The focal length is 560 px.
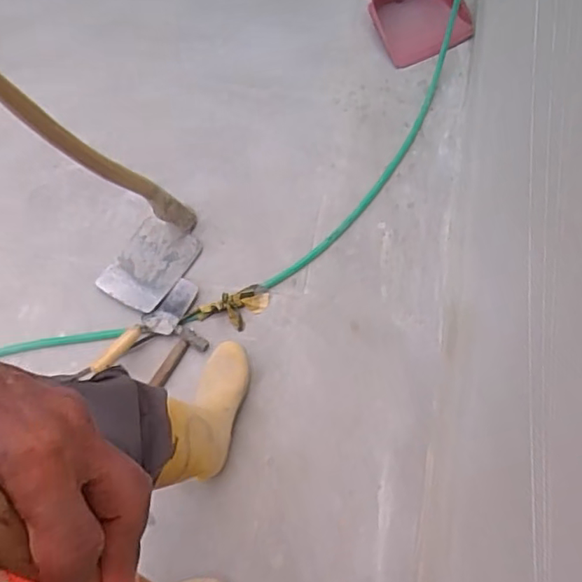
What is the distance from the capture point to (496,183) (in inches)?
51.73

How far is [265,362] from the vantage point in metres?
1.26

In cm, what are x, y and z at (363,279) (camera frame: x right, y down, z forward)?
(17.1, -2.9, 131.5)

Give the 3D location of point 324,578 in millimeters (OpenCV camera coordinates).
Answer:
(66, 552, 1116)

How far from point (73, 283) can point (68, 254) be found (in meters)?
0.07

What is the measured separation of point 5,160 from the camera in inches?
58.32

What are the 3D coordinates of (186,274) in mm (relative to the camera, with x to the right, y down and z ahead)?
(-245, -41, 1336)

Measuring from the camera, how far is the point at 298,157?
146.9cm

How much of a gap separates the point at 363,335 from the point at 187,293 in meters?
0.41

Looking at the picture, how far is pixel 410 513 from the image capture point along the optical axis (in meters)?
1.12

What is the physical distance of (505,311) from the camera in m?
1.19

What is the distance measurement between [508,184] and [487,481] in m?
0.67

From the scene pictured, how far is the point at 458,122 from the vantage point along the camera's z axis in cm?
143.0

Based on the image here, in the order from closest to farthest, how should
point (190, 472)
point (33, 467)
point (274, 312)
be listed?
point (33, 467) < point (190, 472) < point (274, 312)

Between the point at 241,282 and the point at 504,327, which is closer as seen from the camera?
the point at 504,327

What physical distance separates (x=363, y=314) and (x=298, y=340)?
160mm

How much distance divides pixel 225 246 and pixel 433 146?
0.59 metres

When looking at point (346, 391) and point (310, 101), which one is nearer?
point (346, 391)

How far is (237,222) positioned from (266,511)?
2.157 feet

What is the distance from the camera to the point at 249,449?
1205 mm

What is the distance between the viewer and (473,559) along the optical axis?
105.7cm

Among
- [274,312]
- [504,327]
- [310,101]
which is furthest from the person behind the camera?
[310,101]
